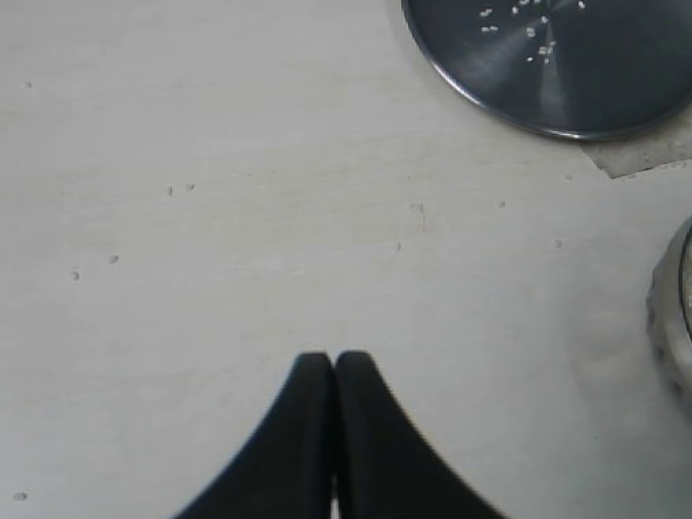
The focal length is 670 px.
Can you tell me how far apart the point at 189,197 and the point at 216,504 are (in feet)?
0.965

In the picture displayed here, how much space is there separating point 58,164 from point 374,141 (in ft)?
0.564

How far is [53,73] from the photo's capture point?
0.362 metres

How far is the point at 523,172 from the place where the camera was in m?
0.395

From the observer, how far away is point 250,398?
1.057 feet

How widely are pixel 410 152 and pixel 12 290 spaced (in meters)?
0.221

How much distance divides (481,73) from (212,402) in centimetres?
25.0

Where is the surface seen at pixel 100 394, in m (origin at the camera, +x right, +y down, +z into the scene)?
(-0.113, 0.062, 0.310)

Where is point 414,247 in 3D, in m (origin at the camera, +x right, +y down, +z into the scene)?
(0.037, -0.006, 0.366)

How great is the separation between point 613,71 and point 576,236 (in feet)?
0.391

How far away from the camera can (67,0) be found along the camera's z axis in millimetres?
380

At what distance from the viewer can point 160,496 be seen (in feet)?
0.986

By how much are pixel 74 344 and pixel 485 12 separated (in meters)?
0.316

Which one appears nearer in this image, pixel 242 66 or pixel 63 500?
pixel 63 500

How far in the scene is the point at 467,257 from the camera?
369 millimetres

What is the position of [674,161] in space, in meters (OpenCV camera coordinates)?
(0.200, -0.060, 0.417)

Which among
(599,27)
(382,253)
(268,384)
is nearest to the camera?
(268,384)

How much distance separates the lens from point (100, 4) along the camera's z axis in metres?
0.383

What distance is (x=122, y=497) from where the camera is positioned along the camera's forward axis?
0.297 meters

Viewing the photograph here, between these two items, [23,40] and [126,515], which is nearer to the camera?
[126,515]

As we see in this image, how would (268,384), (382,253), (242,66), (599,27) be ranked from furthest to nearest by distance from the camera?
(599,27) > (242,66) > (382,253) > (268,384)

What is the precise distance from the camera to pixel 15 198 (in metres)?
0.334
